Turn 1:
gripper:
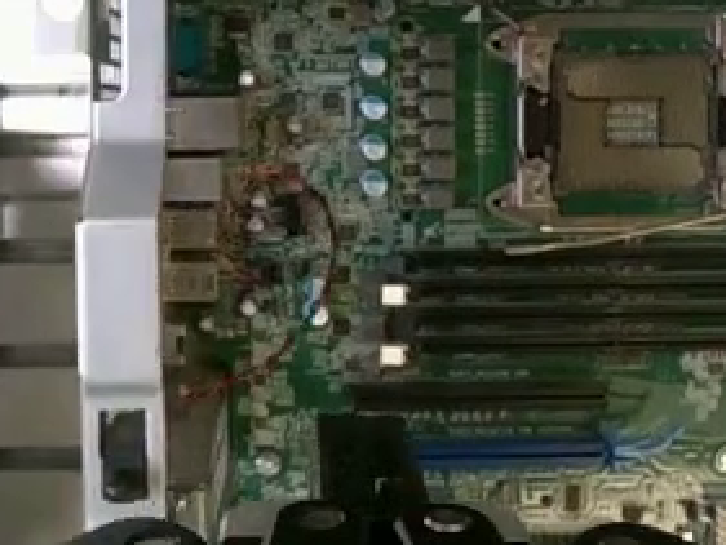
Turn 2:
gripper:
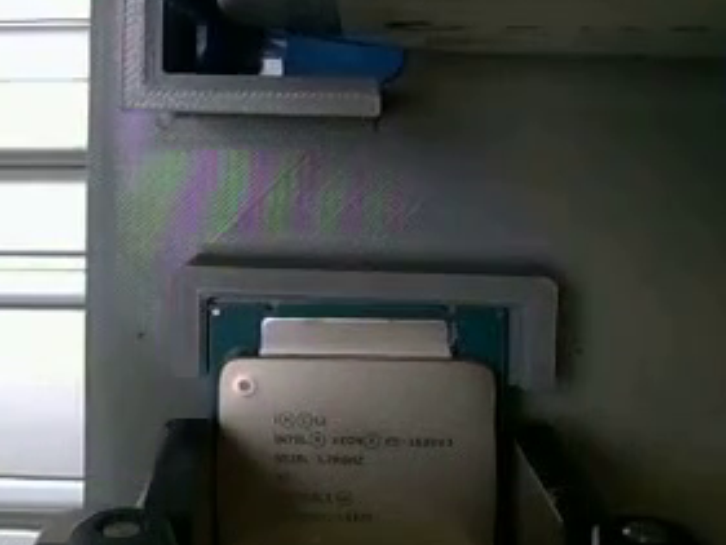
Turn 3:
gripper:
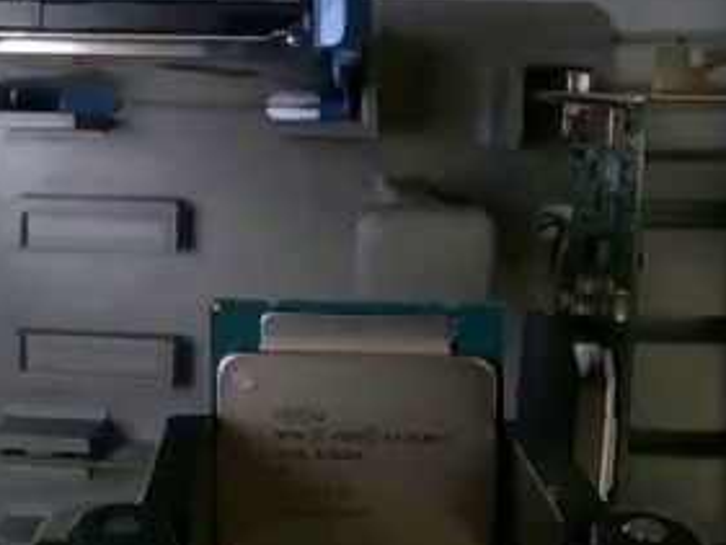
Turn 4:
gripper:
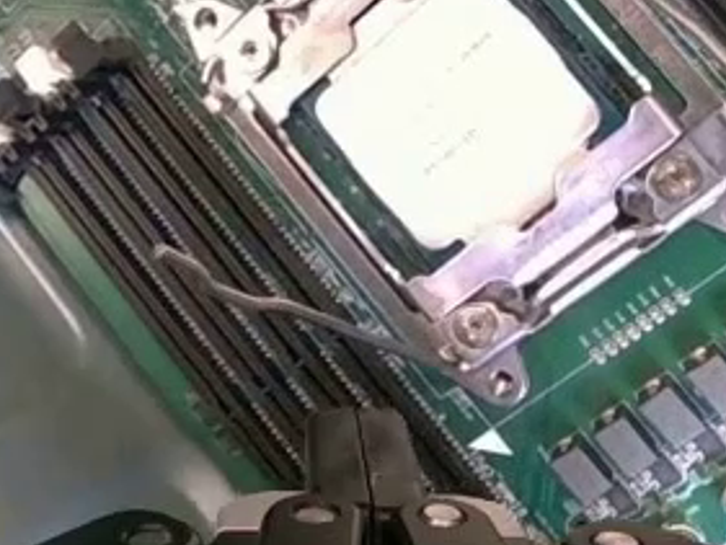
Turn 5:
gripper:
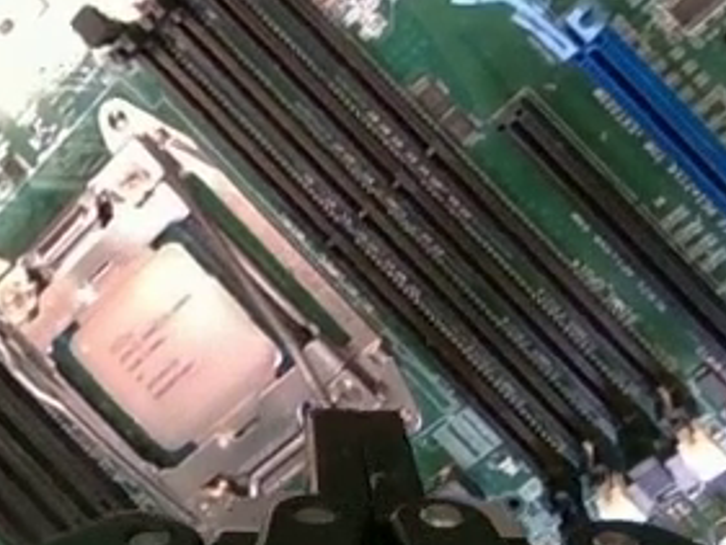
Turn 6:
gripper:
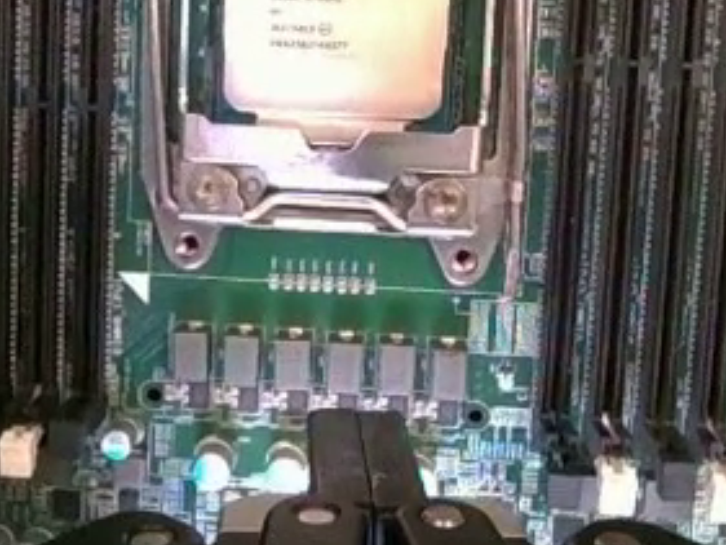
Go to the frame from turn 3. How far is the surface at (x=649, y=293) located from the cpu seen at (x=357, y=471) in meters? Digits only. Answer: 0.241
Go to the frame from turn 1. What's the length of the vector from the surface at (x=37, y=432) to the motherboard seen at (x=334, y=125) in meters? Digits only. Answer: 0.161
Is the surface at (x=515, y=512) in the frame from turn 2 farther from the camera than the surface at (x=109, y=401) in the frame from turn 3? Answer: no
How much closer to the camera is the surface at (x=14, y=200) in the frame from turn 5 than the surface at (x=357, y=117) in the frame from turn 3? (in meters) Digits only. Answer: 0.069
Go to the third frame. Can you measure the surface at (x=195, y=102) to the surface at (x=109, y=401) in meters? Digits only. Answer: 0.108
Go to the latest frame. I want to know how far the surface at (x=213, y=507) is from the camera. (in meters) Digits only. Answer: 0.218
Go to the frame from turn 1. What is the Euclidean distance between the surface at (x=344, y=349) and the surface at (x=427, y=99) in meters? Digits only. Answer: 0.093
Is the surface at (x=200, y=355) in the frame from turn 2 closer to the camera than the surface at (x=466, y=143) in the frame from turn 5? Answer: yes
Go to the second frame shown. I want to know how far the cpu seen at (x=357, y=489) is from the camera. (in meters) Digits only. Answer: 0.157
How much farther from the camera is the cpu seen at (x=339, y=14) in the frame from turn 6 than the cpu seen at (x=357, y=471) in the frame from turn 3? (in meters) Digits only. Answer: 0.048
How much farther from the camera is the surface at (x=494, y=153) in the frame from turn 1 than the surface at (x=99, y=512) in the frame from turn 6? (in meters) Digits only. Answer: 0.141
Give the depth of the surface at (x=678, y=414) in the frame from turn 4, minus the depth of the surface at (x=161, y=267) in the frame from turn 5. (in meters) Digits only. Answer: -0.038
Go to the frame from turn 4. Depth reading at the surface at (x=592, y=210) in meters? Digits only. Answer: 0.188
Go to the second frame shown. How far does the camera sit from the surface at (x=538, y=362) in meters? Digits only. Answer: 0.160
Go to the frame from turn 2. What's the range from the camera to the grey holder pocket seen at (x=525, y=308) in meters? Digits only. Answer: 0.159
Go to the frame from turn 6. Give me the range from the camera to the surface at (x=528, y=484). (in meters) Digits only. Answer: 0.217
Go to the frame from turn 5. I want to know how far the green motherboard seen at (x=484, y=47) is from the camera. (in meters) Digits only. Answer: 0.208
